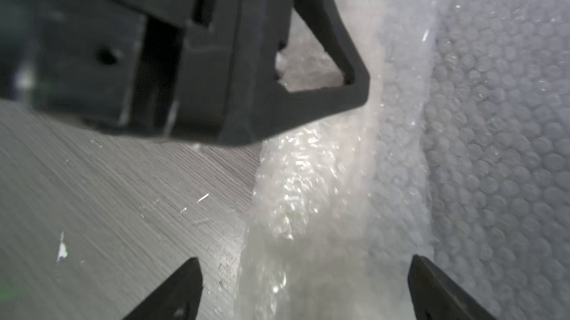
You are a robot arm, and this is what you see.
Operator: Side offset from my fingertips to the bubble wrap near (537, 144) (inches)?
Robot: right 5.3
Operator: how far is the bubble wrap near (537, 144) off the gripper line vertically in the hand cam
Use inches.
Robot: up 0.8
Operator: If the gripper moves 1 inch in the direction it points, is it still short of the bubble wrap near (537, 144), or not? Write 1 for yes and 0 for no.
Robot: 1
